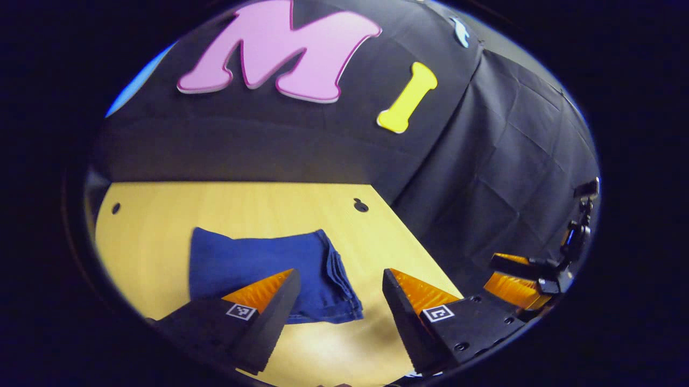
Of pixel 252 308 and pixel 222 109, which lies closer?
pixel 252 308

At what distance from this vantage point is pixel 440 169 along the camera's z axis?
667mm

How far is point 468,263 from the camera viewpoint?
621 mm

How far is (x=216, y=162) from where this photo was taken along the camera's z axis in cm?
30.3

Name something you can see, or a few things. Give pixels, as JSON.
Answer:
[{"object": "counter", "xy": [162, 215]}, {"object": "jeans", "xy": [268, 271]}]

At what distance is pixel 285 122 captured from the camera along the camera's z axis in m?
0.312

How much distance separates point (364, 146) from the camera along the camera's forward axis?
17.98 inches

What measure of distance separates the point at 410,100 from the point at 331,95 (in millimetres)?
231

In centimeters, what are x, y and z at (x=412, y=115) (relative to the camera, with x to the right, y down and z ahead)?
(19.9, -26.8, 42.4)

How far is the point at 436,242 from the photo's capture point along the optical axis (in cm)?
81.1

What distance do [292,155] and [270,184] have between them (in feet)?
0.345

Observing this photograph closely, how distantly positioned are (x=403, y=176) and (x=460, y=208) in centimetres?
39.7

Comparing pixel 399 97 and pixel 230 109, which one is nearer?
pixel 230 109

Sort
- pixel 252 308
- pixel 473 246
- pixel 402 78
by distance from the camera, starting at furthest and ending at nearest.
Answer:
pixel 473 246 → pixel 402 78 → pixel 252 308

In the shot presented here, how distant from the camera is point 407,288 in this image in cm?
9.7

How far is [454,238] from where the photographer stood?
720mm

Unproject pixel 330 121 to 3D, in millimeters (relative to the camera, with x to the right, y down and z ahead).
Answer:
(-32, -193, 353)

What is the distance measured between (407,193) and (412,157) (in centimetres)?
25.6
